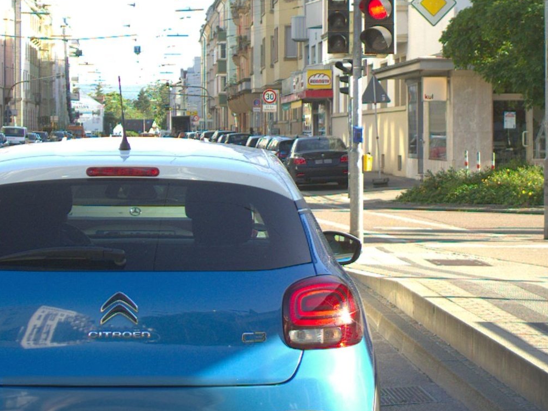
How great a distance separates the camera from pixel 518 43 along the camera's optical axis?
137ft

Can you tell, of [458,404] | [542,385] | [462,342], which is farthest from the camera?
[462,342]

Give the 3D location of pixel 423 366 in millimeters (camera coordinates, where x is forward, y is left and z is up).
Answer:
(12351, -974, -1042)

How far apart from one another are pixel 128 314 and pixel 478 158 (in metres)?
43.4

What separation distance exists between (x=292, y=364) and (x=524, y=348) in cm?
492

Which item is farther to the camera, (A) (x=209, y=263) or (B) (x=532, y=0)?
(B) (x=532, y=0)

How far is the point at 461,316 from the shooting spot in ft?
40.8

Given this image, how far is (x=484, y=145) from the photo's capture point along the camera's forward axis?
48667mm

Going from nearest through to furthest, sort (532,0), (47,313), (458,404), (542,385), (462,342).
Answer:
(47,313)
(542,385)
(458,404)
(462,342)
(532,0)

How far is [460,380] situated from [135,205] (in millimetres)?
5421

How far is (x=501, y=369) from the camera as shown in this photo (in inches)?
428

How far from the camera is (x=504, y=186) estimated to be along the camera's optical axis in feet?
131

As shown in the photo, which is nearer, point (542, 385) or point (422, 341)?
point (542, 385)

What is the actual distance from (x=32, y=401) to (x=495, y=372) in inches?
225

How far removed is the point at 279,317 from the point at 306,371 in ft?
0.61

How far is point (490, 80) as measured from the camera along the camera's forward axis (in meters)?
48.6

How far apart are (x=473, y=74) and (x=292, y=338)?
43.2 meters

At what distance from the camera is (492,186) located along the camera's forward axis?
132 feet

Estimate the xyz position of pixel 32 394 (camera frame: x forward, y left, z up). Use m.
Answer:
(5.74, 0.74, -0.58)

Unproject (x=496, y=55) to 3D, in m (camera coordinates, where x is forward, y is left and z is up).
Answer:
(41.61, -4.88, 3.29)

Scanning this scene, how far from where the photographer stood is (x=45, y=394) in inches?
226

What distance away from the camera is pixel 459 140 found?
163 feet

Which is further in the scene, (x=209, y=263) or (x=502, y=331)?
(x=502, y=331)
